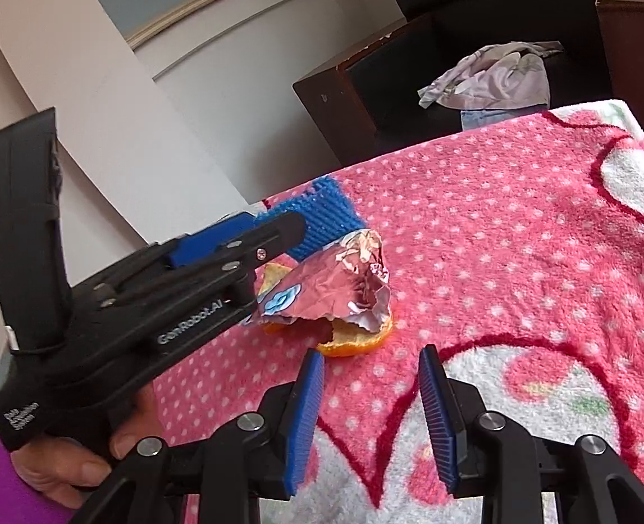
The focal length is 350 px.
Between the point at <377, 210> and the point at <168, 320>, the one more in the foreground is the point at <168, 320>.
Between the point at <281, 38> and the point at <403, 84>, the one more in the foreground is the point at <403, 84>.
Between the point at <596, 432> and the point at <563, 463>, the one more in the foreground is the point at <563, 463>.
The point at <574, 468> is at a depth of 5.2 cm.
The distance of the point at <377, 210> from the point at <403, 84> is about 69.2 cm.
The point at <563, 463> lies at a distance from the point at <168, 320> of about 12.1 cm.
